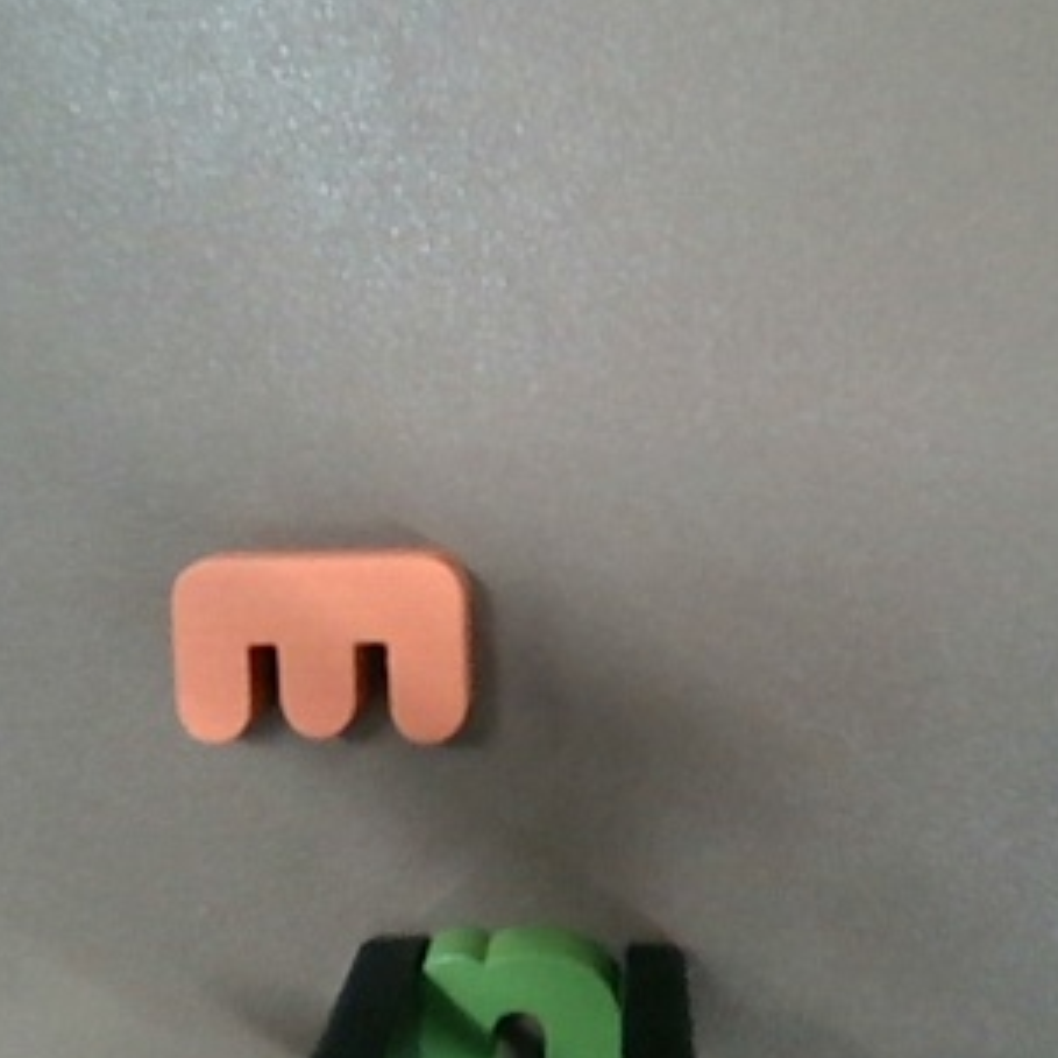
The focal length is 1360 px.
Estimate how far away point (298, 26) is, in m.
0.145
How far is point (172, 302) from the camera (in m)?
0.149
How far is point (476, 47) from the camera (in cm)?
14.5
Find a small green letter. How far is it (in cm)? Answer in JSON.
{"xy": [529, 1028], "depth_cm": 15.7}
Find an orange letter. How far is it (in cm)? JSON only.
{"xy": [322, 647], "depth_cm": 14.6}
